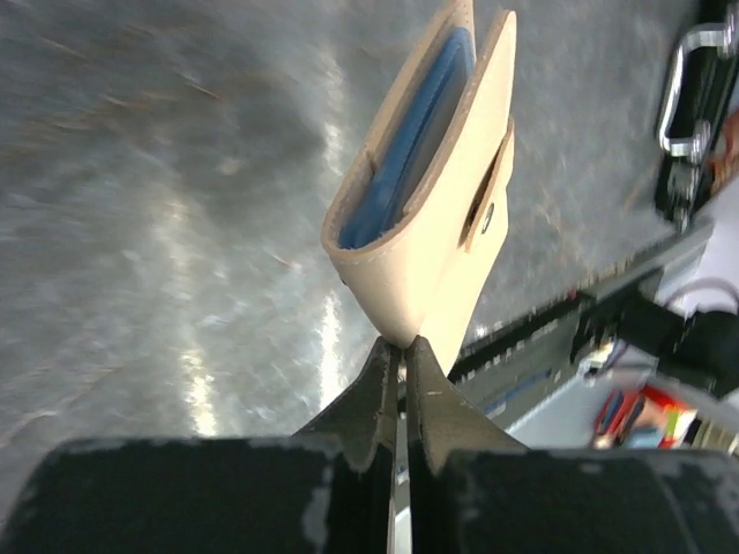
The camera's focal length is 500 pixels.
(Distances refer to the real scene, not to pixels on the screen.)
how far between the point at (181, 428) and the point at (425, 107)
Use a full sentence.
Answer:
As the crow flies, the point at (181, 428) to the point at (425, 107) is 18.6cm.
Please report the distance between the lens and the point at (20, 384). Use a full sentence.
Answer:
From the lens, the point at (20, 384) is about 17.8cm away.
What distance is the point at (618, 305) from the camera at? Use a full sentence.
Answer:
The distance from the camera to the point at (618, 305) is 54.5cm.
